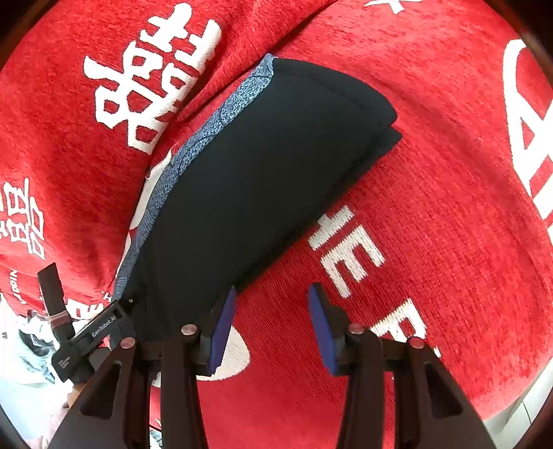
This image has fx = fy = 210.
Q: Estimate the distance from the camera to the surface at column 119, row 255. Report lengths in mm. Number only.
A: 322
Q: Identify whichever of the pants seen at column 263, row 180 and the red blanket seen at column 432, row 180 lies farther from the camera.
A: pants
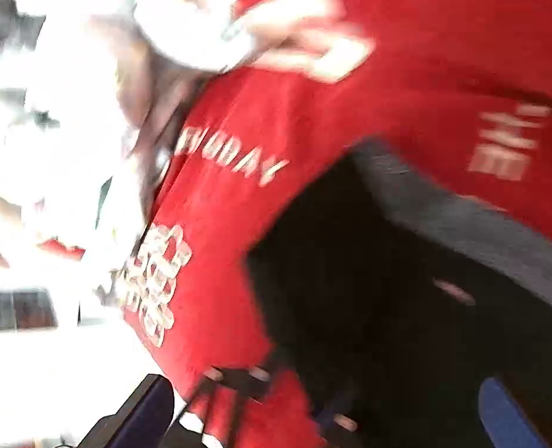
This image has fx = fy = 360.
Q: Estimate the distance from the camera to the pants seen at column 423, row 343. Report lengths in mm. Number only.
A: 235
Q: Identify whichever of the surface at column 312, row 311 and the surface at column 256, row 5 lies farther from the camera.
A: surface at column 256, row 5
